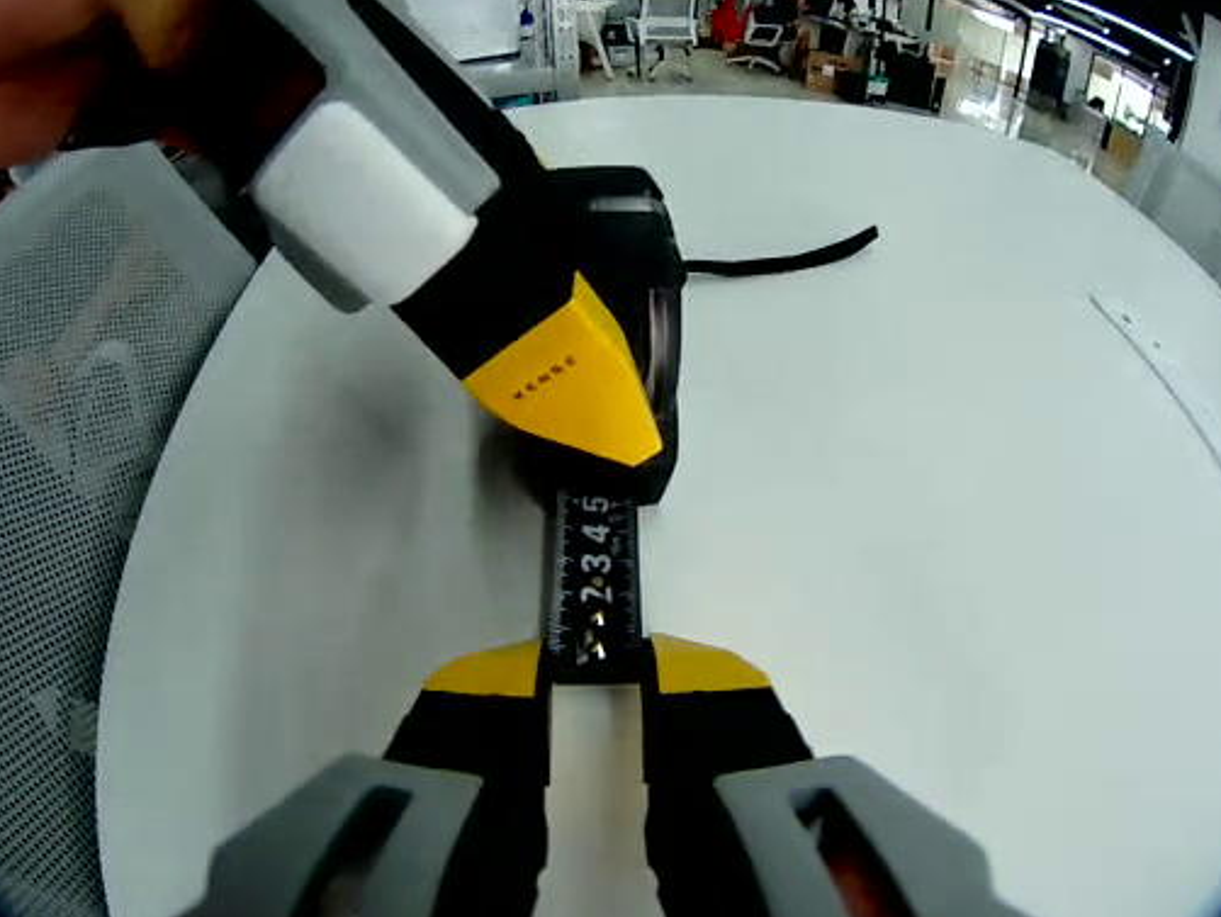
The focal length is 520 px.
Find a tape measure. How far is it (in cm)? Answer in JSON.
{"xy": [592, 640], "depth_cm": 11.2}
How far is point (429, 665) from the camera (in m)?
0.122
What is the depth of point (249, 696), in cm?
10.8
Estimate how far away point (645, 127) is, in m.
0.429
